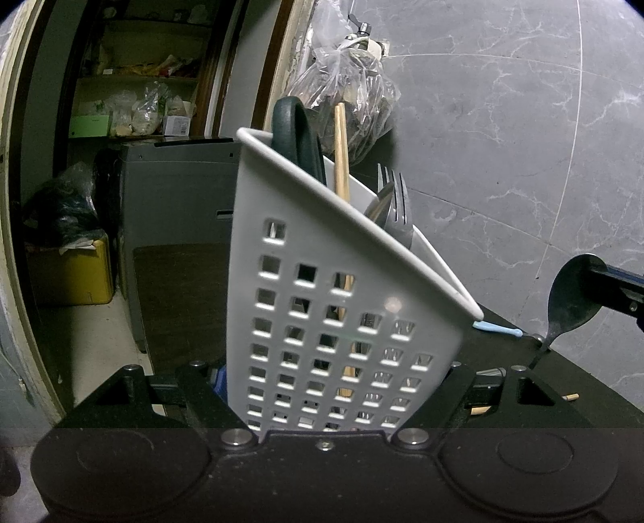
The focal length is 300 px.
As far as I can tell, the point at (523,362) is 326 mm from the camera.
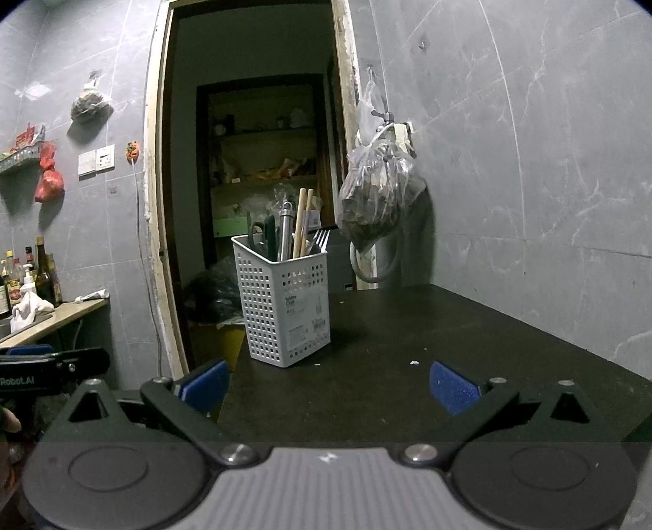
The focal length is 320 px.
As far as I can tell, the point at (455,492) is 39 mm from the camera.
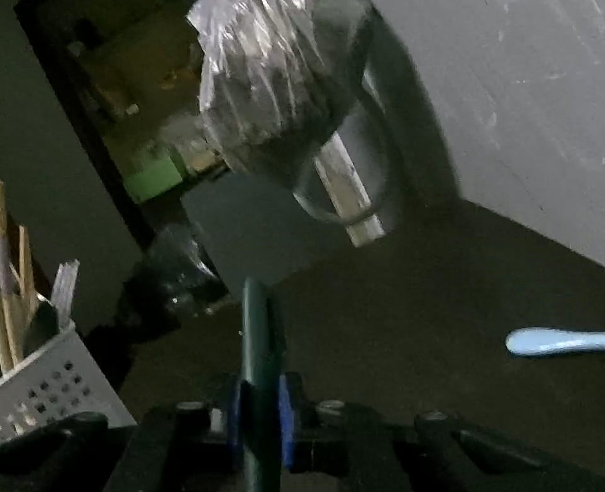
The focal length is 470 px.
As far as I can tell, the point at (300,189) is 628 mm from the camera.
